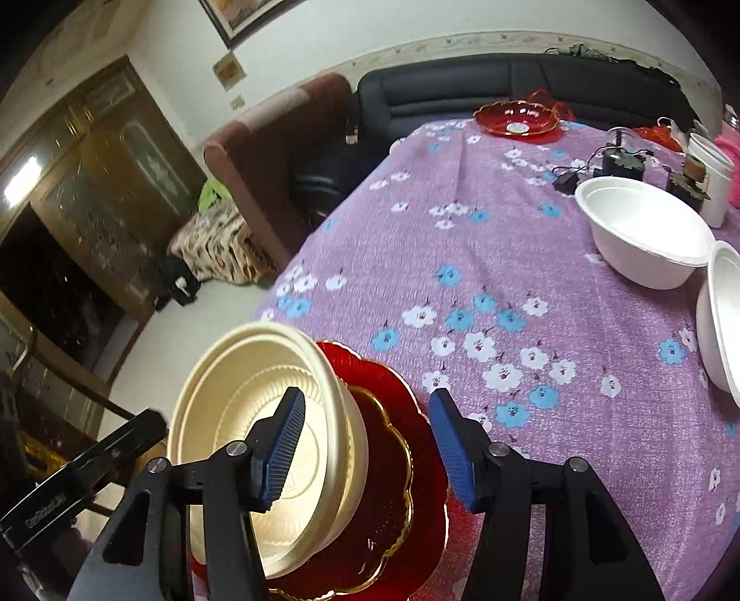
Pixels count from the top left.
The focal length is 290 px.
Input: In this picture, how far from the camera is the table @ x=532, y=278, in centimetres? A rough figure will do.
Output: 21 cm.
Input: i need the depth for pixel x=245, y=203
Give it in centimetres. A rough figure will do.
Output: 113 cm.
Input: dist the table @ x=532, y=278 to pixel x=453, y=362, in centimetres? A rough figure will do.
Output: 10 cm.
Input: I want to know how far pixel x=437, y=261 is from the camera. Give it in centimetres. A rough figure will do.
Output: 26 cm.
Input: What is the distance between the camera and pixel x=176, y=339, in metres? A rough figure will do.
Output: 1.84 m.
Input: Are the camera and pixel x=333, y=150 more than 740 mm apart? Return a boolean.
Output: True
